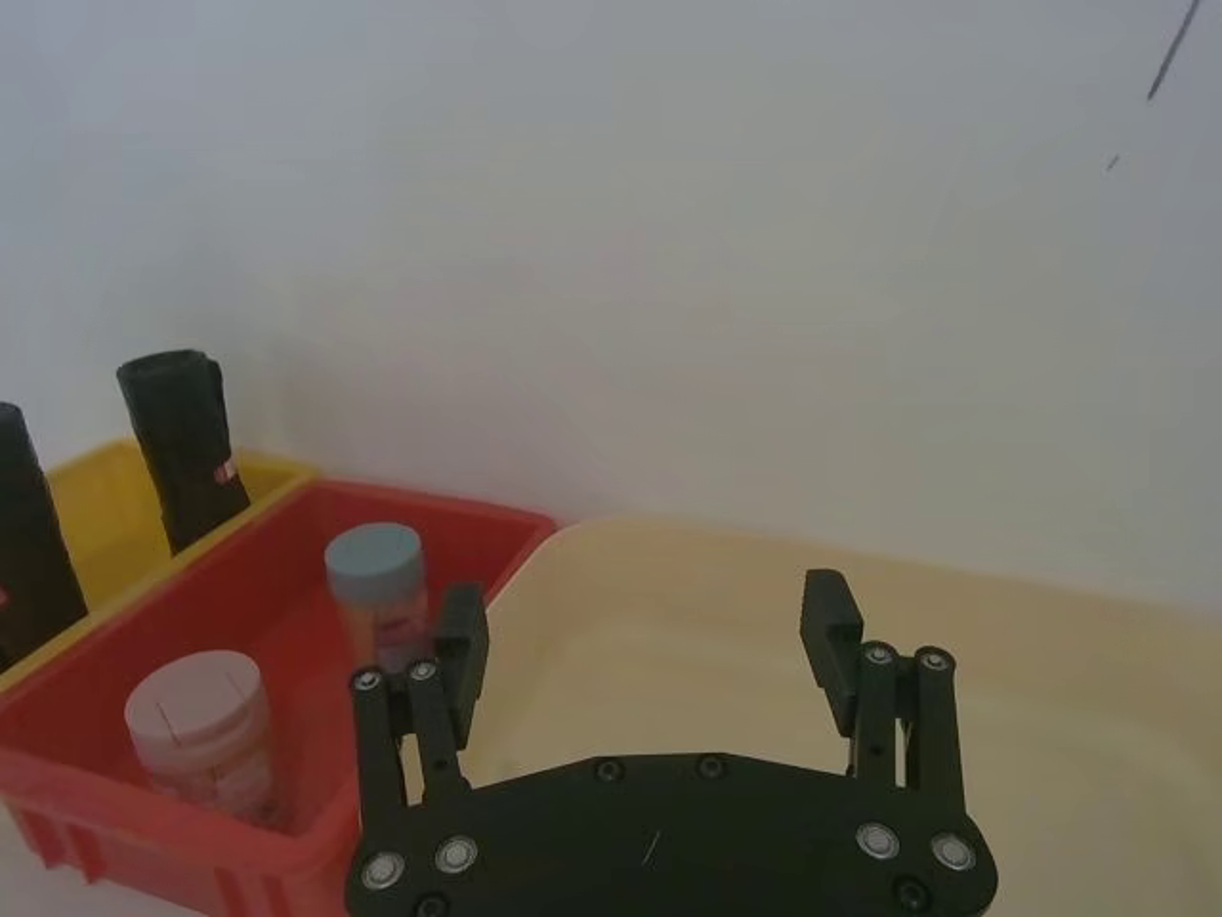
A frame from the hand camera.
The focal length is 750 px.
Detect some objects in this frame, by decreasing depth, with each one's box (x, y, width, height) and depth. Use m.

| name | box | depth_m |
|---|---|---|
| yellow plastic bin | [0, 439, 315, 254] | 0.537 |
| black cylindrical object | [116, 350, 134, 202] | 0.416 |
| black cylindrical object | [0, 403, 86, 268] | 0.378 |
| white lid jar | [325, 522, 107, 150] | 0.378 |
| beige plastic tray | [464, 518, 758, 399] | 0.377 |
| white lid jar | [124, 651, 153, 172] | 0.286 |
| red plastic bin | [0, 481, 556, 436] | 0.276 |

